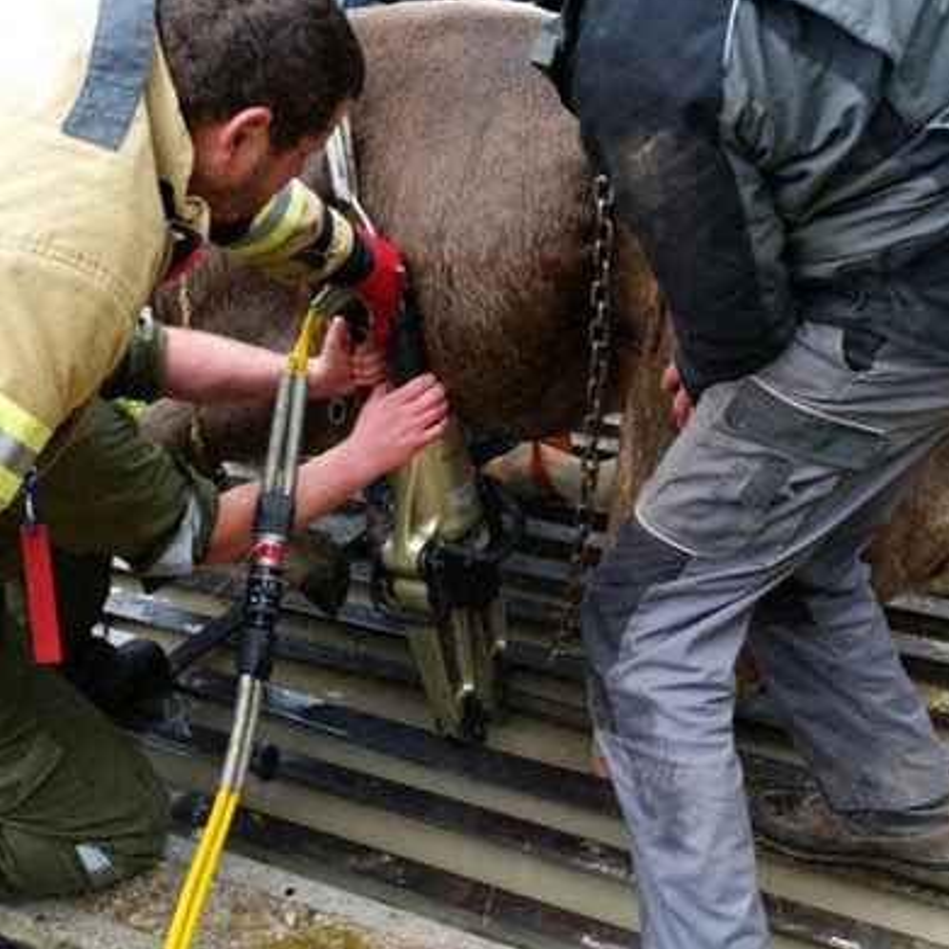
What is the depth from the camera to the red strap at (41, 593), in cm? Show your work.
Opposite edges: (32, 523), (49, 666)
Real size across the line of sight ~ 22.0 cm
Size in pixels = sqrt((49 - 32)**2 + (666 - 523)**2) = 144 px
Focal length ~ 1490 px
Distance from the camera = focal length * real size / size in pixels = 1490 * 22.0 / 144 = 227.6 cm
